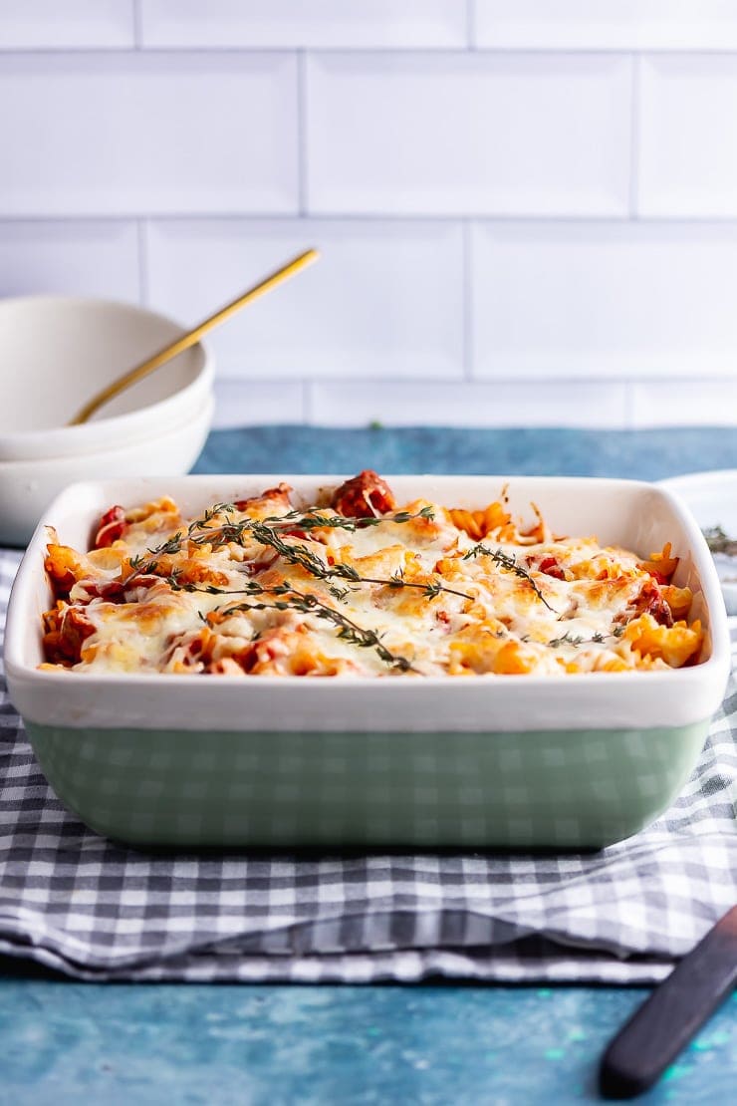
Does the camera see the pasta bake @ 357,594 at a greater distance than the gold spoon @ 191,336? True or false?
False
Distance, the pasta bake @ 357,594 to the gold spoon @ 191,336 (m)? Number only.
0.316
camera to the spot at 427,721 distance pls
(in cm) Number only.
72.1
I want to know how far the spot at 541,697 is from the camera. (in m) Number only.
0.720
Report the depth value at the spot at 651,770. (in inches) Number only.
29.0
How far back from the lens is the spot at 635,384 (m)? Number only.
1.230
